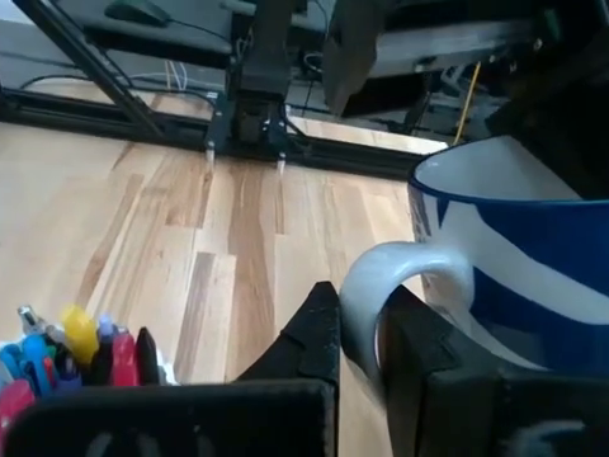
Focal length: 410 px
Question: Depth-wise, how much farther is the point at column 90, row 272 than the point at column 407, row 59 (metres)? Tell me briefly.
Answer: About 0.301 m further away.

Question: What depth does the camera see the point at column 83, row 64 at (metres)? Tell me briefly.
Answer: Its depth is about 0.575 m.

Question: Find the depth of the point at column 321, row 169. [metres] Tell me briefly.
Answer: 0.646 m, roughly.

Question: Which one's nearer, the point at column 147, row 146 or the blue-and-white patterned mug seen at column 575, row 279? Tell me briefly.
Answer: The blue-and-white patterned mug seen at column 575, row 279 is the nearer one.

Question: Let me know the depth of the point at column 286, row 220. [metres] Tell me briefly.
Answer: 0.535 m.

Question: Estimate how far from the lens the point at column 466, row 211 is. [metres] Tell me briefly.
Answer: Looks like 0.098 m.

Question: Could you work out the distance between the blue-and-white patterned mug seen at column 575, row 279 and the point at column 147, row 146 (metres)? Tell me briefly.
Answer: They're about 0.606 m apart.

